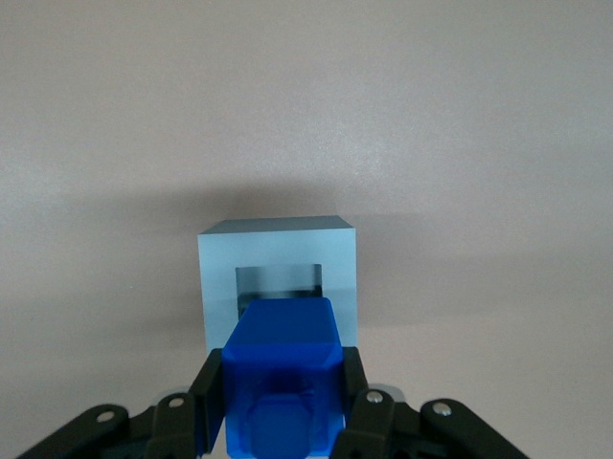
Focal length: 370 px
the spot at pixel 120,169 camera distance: 27.8 centimetres
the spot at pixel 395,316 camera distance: 30.2 centimetres
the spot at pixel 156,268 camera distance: 28.9 centimetres
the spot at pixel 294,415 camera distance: 12.7 centimetres
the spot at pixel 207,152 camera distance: 28.0 centimetres
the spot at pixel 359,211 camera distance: 29.1 centimetres
